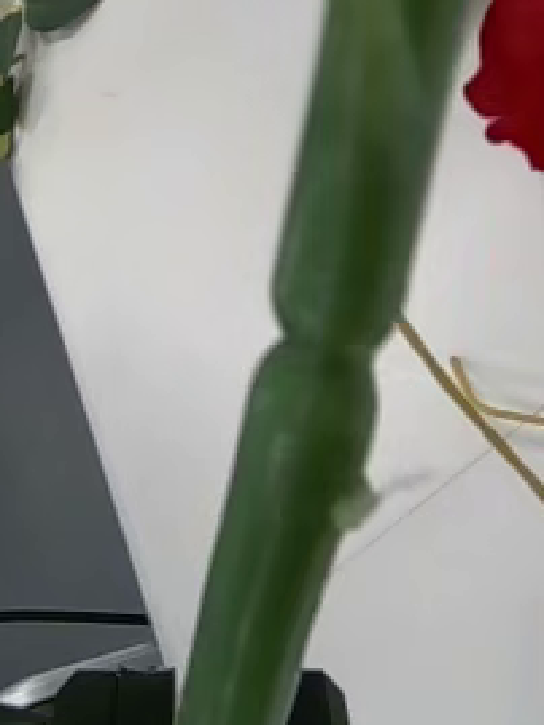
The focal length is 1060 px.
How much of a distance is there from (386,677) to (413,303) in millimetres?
147

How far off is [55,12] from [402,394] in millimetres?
368

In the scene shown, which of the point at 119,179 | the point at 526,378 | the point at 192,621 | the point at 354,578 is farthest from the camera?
the point at 119,179

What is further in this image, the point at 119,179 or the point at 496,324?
the point at 119,179

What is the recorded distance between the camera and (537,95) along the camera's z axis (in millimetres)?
340

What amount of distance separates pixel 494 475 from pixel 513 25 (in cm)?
16.8

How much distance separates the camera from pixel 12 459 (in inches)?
78.40

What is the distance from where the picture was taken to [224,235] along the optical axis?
0.532m

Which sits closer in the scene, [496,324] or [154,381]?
[496,324]

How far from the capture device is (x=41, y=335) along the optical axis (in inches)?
77.29

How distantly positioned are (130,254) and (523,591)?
0.285 metres

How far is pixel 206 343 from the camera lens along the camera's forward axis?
1.759ft

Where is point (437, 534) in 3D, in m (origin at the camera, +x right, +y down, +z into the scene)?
(0.063, 0.064, 0.431)

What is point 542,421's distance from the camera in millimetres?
399

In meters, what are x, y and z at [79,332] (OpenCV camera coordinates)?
(-0.112, -0.018, 0.618)

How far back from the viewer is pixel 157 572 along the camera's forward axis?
0.549m

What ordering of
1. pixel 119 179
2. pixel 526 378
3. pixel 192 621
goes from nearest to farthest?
pixel 526 378 < pixel 192 621 < pixel 119 179

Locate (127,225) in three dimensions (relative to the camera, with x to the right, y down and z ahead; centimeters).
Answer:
(-8.1, -7.7, 59.2)

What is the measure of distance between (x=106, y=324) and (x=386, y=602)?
0.235 meters

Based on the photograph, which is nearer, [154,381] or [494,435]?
[494,435]

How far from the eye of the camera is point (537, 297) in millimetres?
405

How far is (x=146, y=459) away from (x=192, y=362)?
59 mm

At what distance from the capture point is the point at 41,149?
668mm
